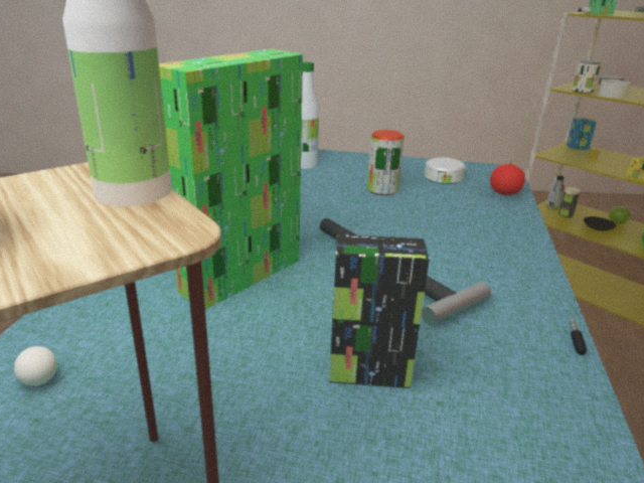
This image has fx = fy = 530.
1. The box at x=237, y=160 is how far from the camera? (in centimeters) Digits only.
66.8
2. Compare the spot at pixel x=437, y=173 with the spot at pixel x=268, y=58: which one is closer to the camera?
spot at pixel x=268, y=58
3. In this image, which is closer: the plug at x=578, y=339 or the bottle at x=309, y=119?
plug
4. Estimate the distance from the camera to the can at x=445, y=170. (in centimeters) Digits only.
114.7
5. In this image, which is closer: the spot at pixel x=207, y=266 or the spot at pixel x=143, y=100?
spot at pixel x=143, y=100
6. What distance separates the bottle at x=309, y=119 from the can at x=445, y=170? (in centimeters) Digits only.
31.7
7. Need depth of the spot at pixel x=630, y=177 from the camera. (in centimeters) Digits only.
203.6
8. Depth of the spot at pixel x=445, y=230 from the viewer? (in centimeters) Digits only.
95.8
